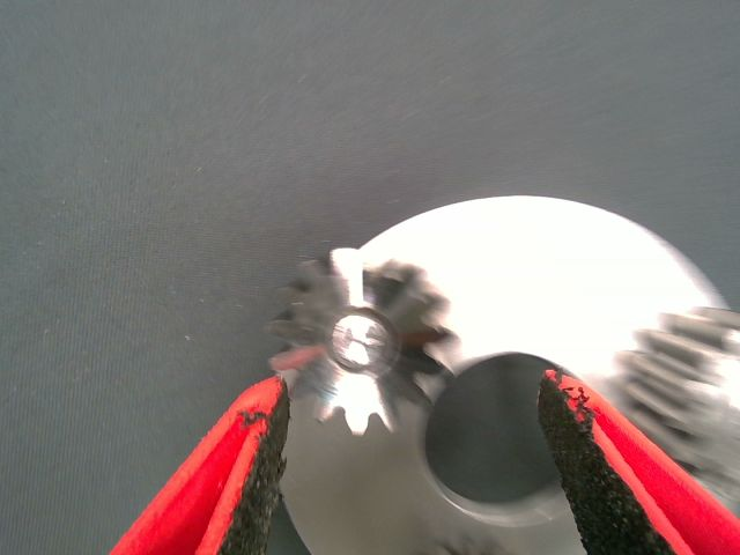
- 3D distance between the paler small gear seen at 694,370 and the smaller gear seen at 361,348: 7.9 centimetres
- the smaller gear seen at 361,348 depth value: 10.4 centimetres
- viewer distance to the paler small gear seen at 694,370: 10.4 centimetres
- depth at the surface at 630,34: 12.3 centimetres
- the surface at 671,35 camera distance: 12.3 centimetres
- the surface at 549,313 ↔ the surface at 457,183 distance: 4.5 centimetres
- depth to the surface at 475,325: 12.3 centimetres
